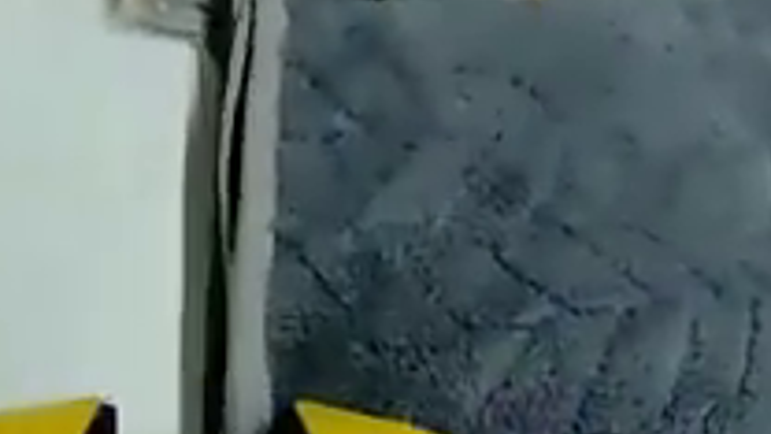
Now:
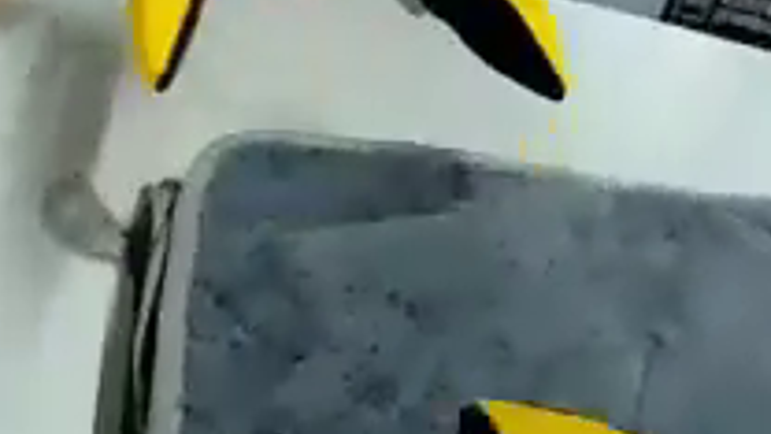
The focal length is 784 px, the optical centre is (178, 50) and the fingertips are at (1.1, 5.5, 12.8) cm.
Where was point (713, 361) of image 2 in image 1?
out of view
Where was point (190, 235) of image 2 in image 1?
[277, 12]
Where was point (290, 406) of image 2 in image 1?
[400, 213]
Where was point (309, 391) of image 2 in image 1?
[424, 189]
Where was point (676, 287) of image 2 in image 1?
out of view
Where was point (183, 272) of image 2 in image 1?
[271, 58]
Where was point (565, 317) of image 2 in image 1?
[686, 112]
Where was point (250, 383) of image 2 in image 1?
[353, 186]
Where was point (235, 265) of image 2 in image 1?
[330, 42]
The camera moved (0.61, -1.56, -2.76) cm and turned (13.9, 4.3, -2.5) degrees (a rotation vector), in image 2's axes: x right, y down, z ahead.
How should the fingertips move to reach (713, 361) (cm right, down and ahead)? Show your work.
In image 1: out of view, so can't triangulate
Depth ≈ 19.6 cm
Right of the camera ≈ 17.4 cm
Down from the camera ≈ 10.1 cm
Offset = (right, down, depth) − fingertips = (17.4, 10.1, 19.6) − (1.1, 5.5, 12.8) = (16.3, 4.6, 6.8) cm
Between the fingers? no
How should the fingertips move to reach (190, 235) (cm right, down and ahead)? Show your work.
In image 1: (277, 12)
Lens distortion: too large to triangulate
Depth ≈ 22.5 cm
Right of the camera = (x − centre x) × depth / focal length = (190 − 178) × 22.5 / 784 = 0.3 cm
Down from the camera = (y − centre y) × depth / focal length = (235 − 50) × 22.5 / 784 = 5.3 cm
Offset = (right, down, depth) − fingertips = (0.3, 5.3, 22.5) − (1.1, 5.5, 12.8) = (-0.8, -0.2, 9.7) cm
Between the fingers? no
